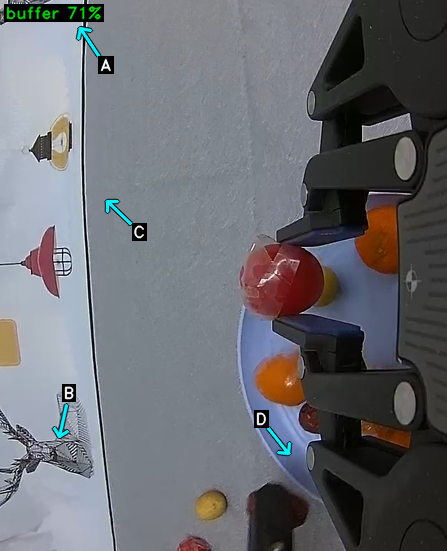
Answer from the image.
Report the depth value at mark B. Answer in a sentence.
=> Measured from the camera, mark B is 47.8 cm away.
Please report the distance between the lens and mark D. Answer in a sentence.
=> Mark D lies at roughly 26.5 cm from the camera.
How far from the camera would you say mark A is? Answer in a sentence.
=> The range from the camera to mark A is 40.1 cm.
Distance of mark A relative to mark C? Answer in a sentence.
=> The Euclidean distance from mark C to mark A measures 22.1 cm.
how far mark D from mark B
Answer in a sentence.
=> Mark D and mark B are 34.3 cm apart.
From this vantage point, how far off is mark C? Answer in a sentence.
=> Mark C lies at roughly 39.3 cm from the camera.
